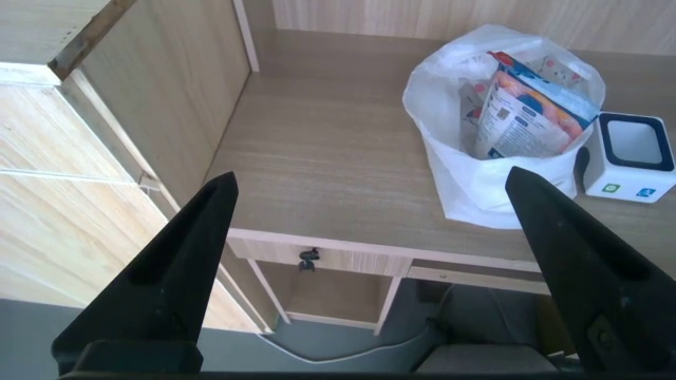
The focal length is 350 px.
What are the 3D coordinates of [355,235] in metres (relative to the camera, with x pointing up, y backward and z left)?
(-0.047, -0.441, -0.024)

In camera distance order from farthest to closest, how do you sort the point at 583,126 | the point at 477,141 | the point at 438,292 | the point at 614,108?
the point at 438,292
the point at 614,108
the point at 477,141
the point at 583,126

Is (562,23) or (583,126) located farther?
(562,23)

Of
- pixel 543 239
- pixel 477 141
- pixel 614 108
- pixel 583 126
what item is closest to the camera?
pixel 543 239

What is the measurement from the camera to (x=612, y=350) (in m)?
0.080

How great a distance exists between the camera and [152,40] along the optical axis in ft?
1.132

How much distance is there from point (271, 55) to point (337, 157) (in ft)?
0.895

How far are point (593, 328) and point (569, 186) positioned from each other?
383 millimetres

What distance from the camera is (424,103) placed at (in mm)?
522

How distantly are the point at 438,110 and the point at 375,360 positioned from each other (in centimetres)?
73.8

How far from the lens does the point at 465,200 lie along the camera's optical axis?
1.386ft

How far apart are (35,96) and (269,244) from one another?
0.301 metres

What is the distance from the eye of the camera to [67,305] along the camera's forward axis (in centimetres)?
103.5

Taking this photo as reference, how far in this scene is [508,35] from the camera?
0.520 meters

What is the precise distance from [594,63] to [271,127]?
1.929 feet

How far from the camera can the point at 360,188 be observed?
1.579 ft

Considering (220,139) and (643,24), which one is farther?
(643,24)

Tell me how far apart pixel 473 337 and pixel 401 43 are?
0.822 metres

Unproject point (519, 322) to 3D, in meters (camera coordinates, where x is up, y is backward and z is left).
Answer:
(-0.363, -1.023, -0.535)

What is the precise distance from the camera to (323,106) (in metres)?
0.571

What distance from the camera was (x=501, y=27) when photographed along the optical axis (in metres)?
0.533

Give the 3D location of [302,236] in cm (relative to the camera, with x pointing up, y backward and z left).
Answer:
(-4.9, -44.3, 4.3)
